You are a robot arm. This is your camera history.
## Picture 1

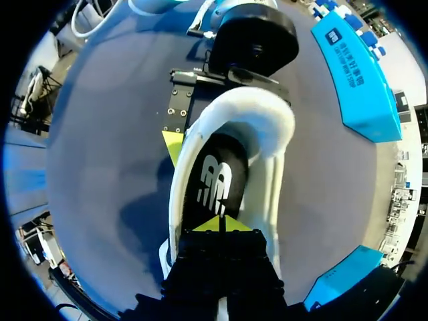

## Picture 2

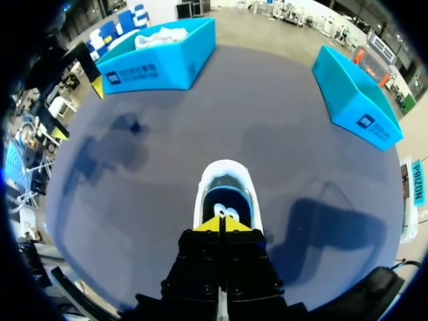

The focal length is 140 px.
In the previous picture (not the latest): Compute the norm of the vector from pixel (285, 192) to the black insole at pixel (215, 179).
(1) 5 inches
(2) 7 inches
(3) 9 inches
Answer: (1)
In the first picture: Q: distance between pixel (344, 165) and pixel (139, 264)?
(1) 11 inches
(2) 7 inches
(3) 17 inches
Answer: (3)
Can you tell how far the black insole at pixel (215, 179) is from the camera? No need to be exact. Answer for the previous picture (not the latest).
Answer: 5 inches
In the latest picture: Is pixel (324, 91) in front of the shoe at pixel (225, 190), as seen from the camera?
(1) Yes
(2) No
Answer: (2)
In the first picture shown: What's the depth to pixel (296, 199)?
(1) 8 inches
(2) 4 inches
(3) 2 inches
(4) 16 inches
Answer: (1)
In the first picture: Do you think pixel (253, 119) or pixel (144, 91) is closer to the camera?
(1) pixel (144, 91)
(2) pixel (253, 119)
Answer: (2)
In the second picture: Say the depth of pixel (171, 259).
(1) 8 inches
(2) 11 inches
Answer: (1)
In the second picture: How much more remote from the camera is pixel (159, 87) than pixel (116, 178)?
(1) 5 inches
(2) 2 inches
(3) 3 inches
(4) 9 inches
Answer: (3)
